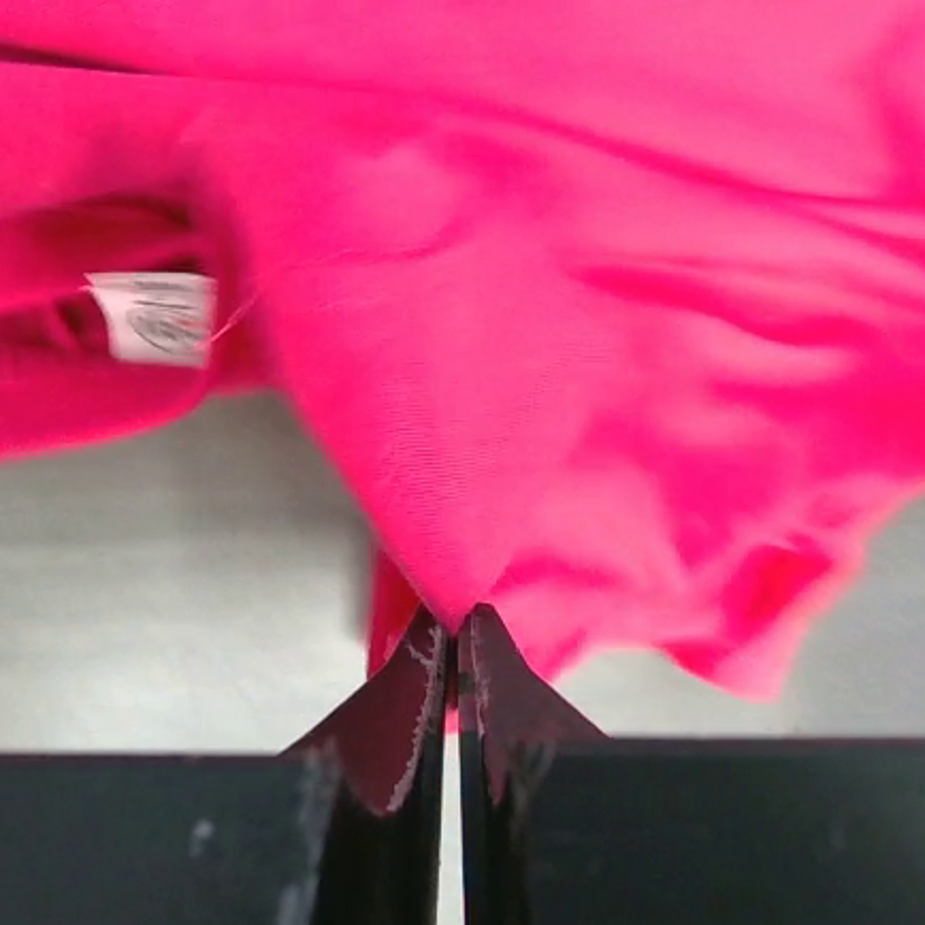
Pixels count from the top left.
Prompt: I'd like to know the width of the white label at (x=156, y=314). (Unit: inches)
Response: ~0.8 inches

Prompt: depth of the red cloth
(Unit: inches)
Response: ~9.0 inches

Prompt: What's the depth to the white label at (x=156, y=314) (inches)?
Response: ~6.8 inches

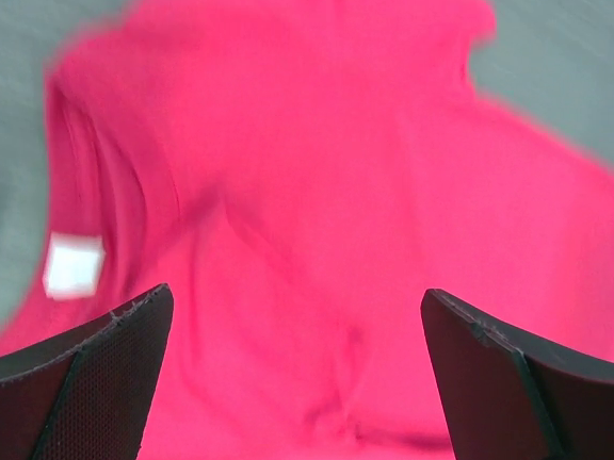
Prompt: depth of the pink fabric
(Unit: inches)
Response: ~10.7 inches

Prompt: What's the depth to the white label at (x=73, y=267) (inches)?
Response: ~8.5 inches

